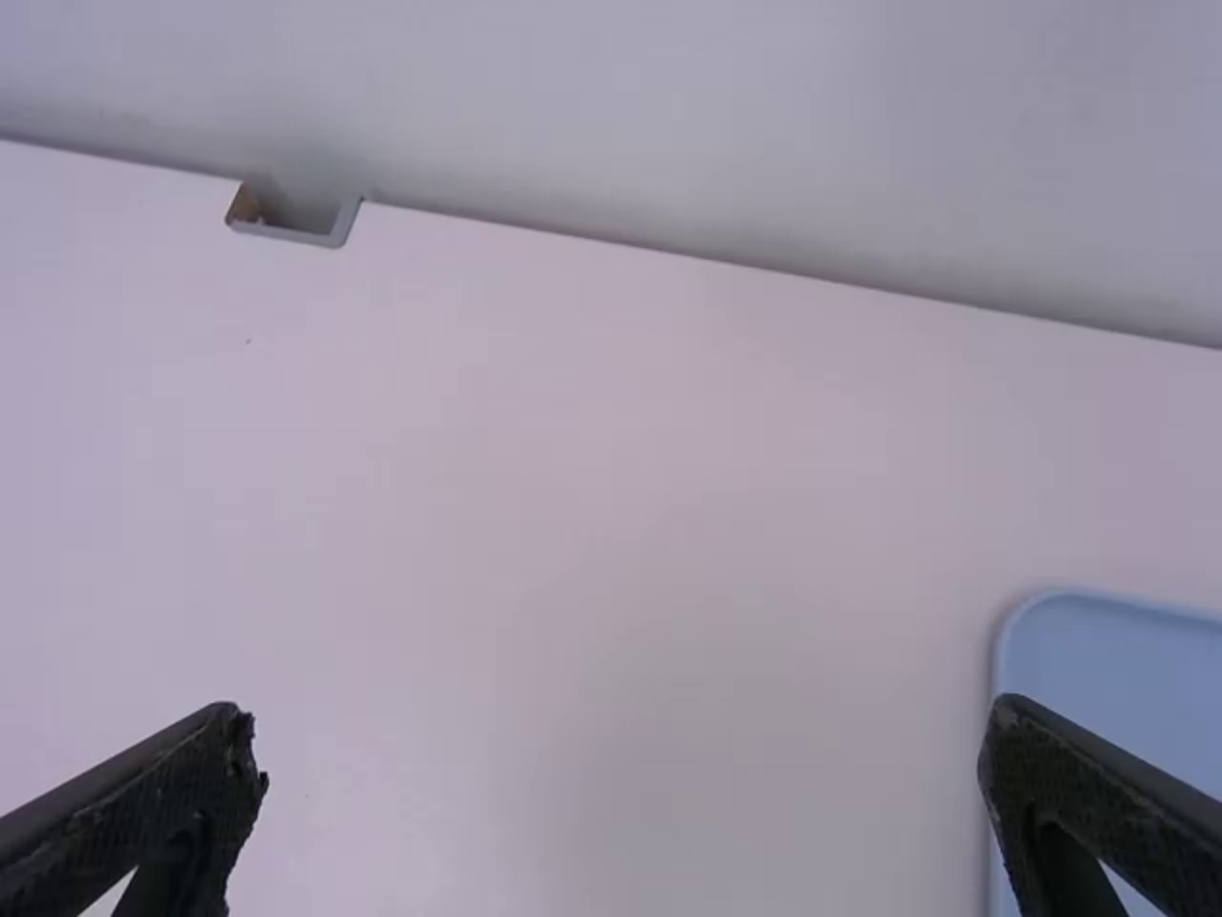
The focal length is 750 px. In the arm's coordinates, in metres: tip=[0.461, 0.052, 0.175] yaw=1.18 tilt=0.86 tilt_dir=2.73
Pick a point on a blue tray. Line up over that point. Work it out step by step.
Blue tray: pixel (1127, 667)
Where the gripper would land: (607, 773)
Gap right in the picture ~ 0.213 m
Gap up in the picture ~ 0.038 m
Picture right, in the arm's axes = (cos(yaw), sin(yaw)) = (cos(1.18), sin(1.18)) = (0.381, 0.925)
Picture up, in the arm's axes = (-sin(yaw), cos(yaw)) = (-0.925, 0.381)
Move = gap right * picture right + gap up * picture up = 0.213 * (0.381, 0.925) + 0.038 * (-0.925, 0.381) = (0.046, 0.212) m
Goal = tip + move = (0.461, 0.052) + (0.046, 0.212) = (0.507, 0.264) m
Length of the move = sqrt(0.046**2 + 0.212**2) = 0.217 m
Lined up before the move (within 0.02 m)? 0.217 >= 0.02, so no
